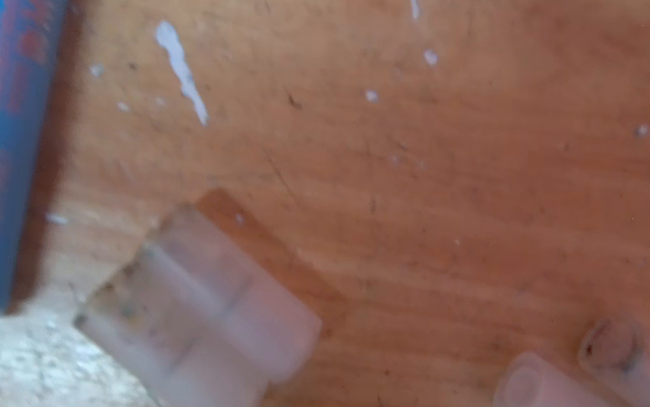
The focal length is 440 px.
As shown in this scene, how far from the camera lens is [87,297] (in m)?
0.090

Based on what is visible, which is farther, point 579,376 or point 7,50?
point 579,376

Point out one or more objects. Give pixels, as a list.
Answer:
- clear pen caps (198, 319)

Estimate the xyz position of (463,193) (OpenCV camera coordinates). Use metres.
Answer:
(0.031, -0.002, 0.097)

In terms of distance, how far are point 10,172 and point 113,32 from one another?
0.031m

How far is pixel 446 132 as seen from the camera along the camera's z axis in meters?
0.097

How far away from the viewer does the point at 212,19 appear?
93mm

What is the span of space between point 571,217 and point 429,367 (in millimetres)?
46

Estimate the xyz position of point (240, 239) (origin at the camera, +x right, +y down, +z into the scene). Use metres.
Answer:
(-0.018, 0.008, 0.093)

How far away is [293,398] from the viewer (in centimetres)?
9.4

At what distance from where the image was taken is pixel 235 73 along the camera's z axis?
9.3 cm

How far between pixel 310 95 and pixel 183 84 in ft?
0.084

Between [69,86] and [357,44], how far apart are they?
5.8 cm

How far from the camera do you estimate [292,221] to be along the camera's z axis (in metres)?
0.094

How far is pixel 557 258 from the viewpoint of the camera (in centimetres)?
9.9

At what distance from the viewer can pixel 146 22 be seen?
9.2 cm
